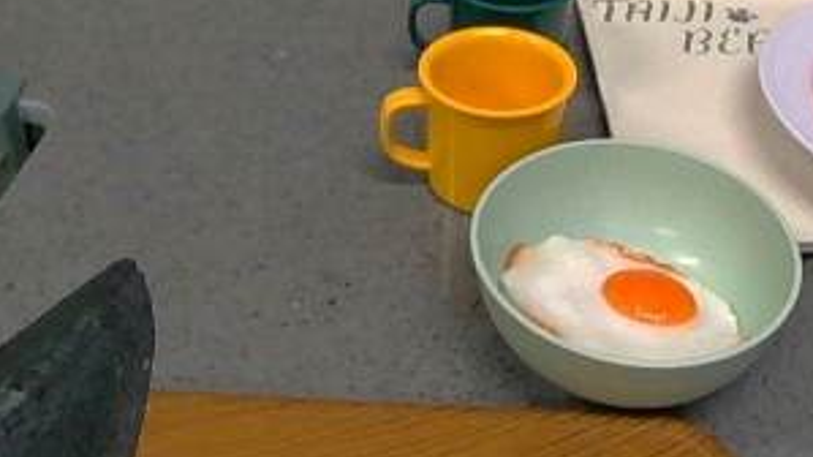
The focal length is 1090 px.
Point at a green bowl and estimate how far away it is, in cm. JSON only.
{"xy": [664, 202], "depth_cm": 50.5}
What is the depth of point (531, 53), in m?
0.56
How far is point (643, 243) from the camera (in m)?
0.50
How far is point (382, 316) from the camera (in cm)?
48.5
